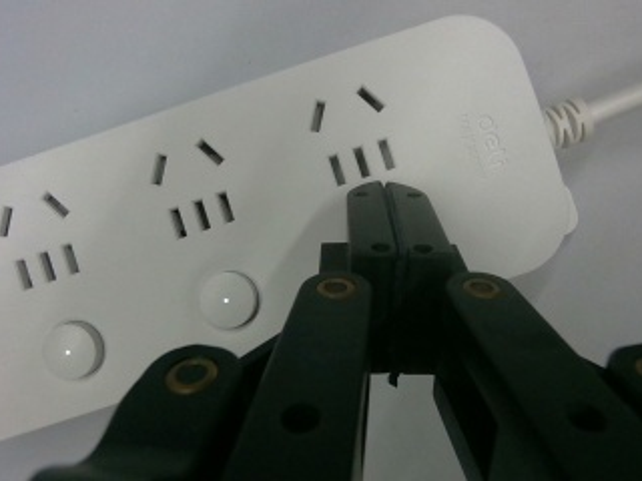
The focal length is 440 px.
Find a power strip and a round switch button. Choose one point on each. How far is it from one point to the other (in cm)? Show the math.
Power strip: pixel (125, 247), depth ≈ 11.0 cm
Round switch button: pixel (73, 349), depth ≈ 10.9 cm
Difference across the image ≈ 2.9 cm
Depth difference = 11.0 - 10.9 = 0.1 cm
Total distance = √(difference across the image² + depth difference²) = √(2.9² + 0.1²) = 2.9 cm
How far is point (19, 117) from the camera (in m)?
0.143
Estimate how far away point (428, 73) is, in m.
0.108
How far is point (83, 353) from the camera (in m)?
0.109
